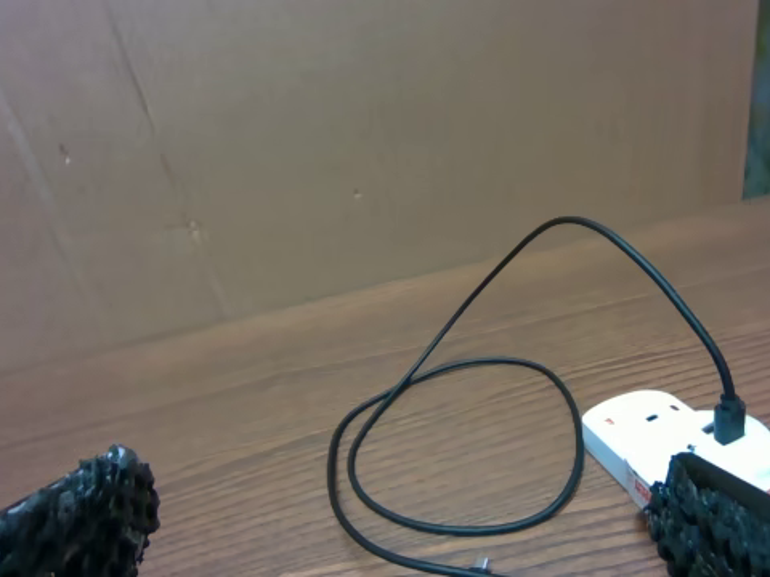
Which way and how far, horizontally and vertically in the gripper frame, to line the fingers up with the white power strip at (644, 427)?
13.8 centimetres right; 13.5 centimetres down
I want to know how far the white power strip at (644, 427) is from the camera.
About 31.0 centimetres
